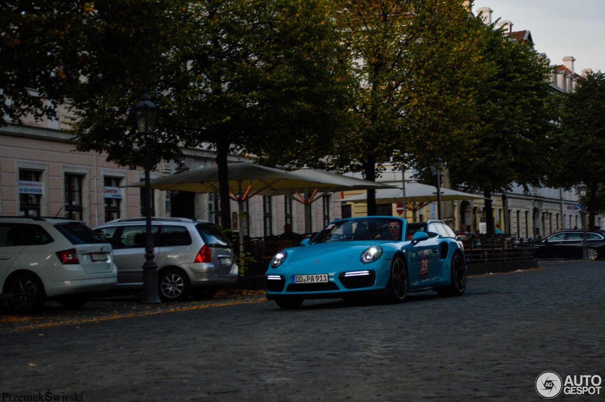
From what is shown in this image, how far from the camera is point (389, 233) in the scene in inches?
623

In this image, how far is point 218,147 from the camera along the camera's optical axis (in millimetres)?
24609

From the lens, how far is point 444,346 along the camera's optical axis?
933cm

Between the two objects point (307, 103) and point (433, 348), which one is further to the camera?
point (307, 103)

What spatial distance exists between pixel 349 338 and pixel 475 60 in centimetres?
2626

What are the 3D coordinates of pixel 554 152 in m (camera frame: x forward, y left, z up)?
(49.31, -12.14, 2.32)

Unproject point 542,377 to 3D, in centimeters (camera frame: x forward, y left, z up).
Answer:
(722, -169, -124)

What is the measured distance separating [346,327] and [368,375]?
3916 millimetres

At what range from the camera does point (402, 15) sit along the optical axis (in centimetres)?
3494

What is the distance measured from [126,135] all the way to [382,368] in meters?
17.1

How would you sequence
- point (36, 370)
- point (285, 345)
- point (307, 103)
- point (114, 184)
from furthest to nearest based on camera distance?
point (114, 184), point (307, 103), point (285, 345), point (36, 370)

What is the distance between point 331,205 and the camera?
51.5m

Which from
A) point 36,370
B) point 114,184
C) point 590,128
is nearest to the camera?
point 36,370

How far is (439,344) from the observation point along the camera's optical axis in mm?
9531

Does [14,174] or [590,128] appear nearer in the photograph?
[14,174]

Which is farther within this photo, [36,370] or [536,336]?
[536,336]

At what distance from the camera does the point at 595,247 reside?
4681 cm

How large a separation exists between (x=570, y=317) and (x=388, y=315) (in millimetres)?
2229

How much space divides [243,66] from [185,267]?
18.7 feet

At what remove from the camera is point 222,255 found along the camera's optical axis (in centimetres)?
1969

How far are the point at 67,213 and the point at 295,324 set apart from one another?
19740mm

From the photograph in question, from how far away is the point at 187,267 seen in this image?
63.0 feet

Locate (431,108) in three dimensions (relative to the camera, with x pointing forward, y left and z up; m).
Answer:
(34.50, -4.35, 3.12)
